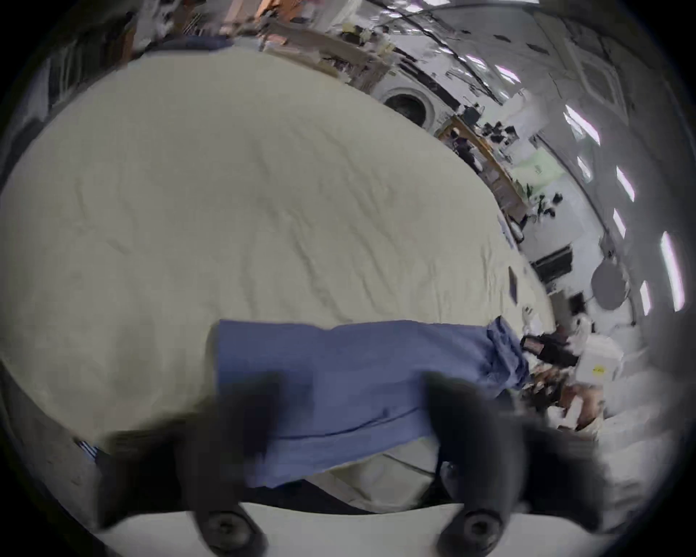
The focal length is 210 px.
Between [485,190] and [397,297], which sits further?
[485,190]

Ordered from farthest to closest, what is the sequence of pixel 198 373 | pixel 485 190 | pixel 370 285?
pixel 485 190 > pixel 370 285 > pixel 198 373

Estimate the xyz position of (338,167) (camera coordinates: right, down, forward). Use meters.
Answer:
(-0.017, -0.194, 0.326)

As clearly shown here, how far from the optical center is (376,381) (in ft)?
0.719

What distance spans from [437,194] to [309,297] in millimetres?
498

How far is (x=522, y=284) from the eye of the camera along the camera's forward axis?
0.793m

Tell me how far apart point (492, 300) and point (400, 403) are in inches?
17.63

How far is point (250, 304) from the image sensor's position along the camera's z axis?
0.180 meters

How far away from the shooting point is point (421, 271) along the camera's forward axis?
34.7cm

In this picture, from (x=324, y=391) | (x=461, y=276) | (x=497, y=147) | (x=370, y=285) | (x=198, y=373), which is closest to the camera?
(x=198, y=373)

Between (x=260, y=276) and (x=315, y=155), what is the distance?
0.785 feet

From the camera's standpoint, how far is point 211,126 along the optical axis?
21.2cm

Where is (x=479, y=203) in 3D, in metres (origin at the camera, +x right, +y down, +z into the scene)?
(0.596, -0.346, 0.783)

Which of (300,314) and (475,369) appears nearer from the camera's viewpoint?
(300,314)

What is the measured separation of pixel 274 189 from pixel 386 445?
0.349 metres

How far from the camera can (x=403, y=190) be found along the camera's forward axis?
42.0 cm

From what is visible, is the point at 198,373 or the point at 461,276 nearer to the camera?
the point at 198,373

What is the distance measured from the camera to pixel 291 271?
216 millimetres

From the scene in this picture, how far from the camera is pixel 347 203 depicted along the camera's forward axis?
0.992 feet

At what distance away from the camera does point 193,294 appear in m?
0.151

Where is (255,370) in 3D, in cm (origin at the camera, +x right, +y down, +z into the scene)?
(-8.2, 8.1, 16.1)

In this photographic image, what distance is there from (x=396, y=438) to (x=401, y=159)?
604 millimetres

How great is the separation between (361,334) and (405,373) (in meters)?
0.082
